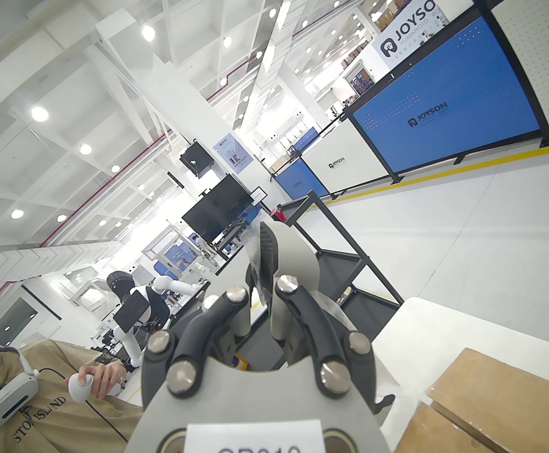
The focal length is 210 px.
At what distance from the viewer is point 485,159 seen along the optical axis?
1739 mm

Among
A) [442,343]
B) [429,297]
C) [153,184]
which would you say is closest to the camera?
[442,343]

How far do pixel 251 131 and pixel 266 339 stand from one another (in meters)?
5.804

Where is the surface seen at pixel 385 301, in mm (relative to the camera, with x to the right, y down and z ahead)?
(547, 380, 995)

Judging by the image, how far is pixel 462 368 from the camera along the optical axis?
31.9 cm

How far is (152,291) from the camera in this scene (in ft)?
4.808

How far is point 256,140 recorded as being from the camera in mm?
5768

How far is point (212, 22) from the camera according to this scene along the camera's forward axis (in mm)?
3319

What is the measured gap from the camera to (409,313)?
2.116 feet

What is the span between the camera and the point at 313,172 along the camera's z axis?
11.985ft

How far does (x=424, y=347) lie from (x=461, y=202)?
1.612 metres

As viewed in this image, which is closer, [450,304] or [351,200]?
[450,304]

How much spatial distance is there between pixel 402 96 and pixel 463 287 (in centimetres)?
179.5

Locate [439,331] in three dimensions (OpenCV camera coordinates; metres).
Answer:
(0.458, 0.296, 0.543)

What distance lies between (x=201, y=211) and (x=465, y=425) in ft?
11.779

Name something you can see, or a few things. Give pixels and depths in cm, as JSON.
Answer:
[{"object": "box", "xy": [471, 387], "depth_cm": 28.9}]

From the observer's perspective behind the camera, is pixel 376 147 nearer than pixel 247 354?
No

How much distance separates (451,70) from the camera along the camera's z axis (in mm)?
1509
